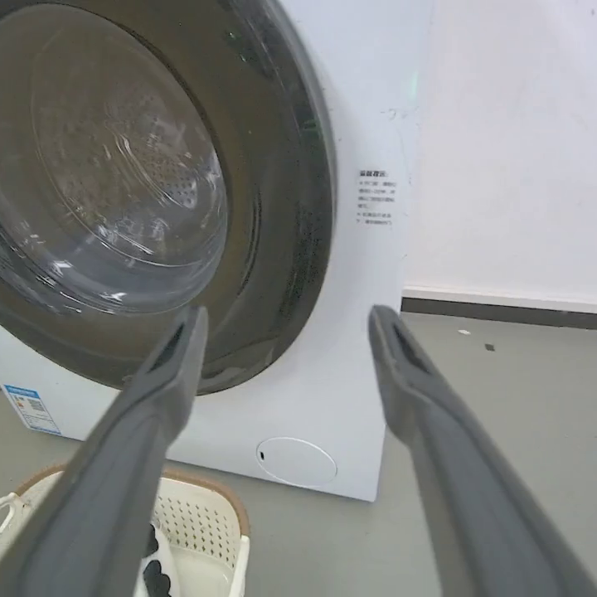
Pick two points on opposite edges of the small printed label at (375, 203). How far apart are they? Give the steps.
True size ≈ 4.6 cm
Edge pixels: (375, 225), (377, 170)
Size in the image = √((377 - 375)² + (225 - 170)²) = 55 px
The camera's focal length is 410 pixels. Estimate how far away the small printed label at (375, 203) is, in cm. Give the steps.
Distance = focal length · true size / size in the image = 410 · 4.6 / 55 = 34.3 cm
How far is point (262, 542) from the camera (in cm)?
56.9
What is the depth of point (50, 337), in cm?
49.9
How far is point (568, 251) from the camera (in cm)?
82.4
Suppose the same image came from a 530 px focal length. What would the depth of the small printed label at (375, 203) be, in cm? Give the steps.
Distance = focal length · true size / size in the image = 530 · 4.6 / 55 = 44.3 cm
